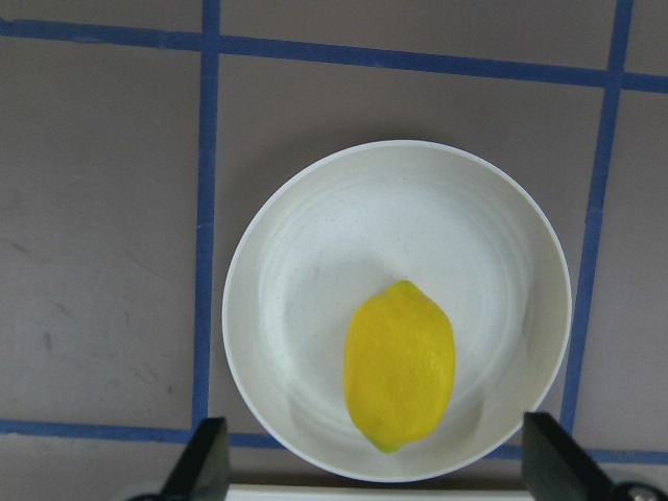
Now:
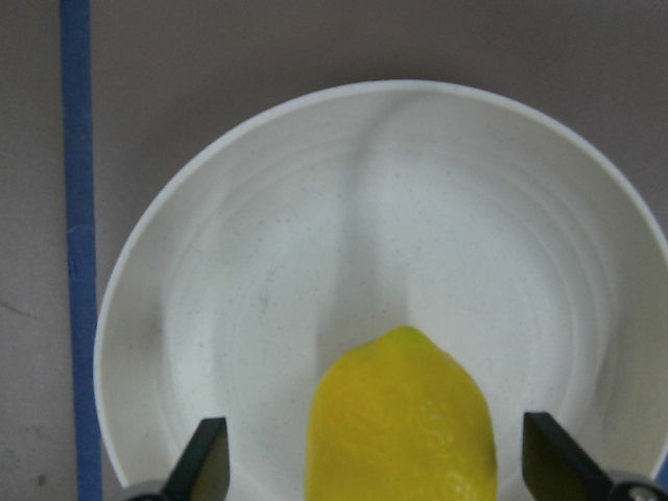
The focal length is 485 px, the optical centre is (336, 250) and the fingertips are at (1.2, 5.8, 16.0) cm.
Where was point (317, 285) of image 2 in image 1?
[350, 260]
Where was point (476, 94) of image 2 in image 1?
[444, 148]
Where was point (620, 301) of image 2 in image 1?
[534, 269]
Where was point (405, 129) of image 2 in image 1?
[403, 166]
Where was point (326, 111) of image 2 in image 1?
[358, 157]
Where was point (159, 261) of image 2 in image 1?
[258, 244]
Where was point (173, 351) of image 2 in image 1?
[261, 301]
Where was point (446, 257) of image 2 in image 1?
[428, 242]
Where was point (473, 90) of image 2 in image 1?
[442, 145]
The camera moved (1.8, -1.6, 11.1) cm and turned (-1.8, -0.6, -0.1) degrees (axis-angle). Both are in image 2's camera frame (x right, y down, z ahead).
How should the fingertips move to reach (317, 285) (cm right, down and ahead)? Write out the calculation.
Match in image 1: (350, 260)
Lens distortion: small
With the camera's turn undone = (350, 260) rotated by (1.8, 0.6, 0.1) degrees = (355, 245)
Shift in y = 245 - 285 = -40 px
Pixels from centre = 245 - 250 = -5 px
Depth = (focal length · move down - pixels from centre · move ahead) / shift = (485 · (-1.6) - (-5) · 11.1) / (-40) = (-776 - (-55.5)) / (-40) = -720.5 / (-40) = 18.0 cm
Right of the camera = (x - centre x) · depth / focal length = (317 - 336) · 18.0 / 485 = -0.7 cm
Down from the camera = (y - centre y) · depth / focal length = (285 - 250) · 18.0 / 485 = 1.3 cm
Offset = (right, down, depth) - fingertips = (-0.7, 1.3, 18.0) - (1.2, 5.8, 16.0) = (-1.9, -4.5, 2.0) cm
Between the fingers? no
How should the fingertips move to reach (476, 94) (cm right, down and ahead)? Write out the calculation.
Match in image 1: (444, 148)
Lens distortion: small
With the camera's turn undone = (444, 148) rotated by (1.8, 0.6, 0.1) degrees = (450, 132)
Shift in y = 132 - 94 = 38 px
Pixels from centre = 132 - 250 = -118 px
Depth = (focal length · move down - pixels from centre · move ahead) / shift = (485 · (-1.6) - (-118) · 11.1) / 38 = (-776 - (-1309.8)) / 38 = 533.8 / 38 = 14.0 cm
Right of the camera = (x - centre x) · depth / focal length = (476 - 336) · 14.0 / 485 = 4.0 cm
Down from the camera = (y - centre y) · depth / focal length = (94 - 250) · 14.0 / 485 = -4.5 cm
Offset = (right, down, depth) - fingertips = (4.0, -4.5, 14.0) - (1.2, 5.8, 16.0) = (2.8, -10.3, -2.0) cm
Between the fingers? no
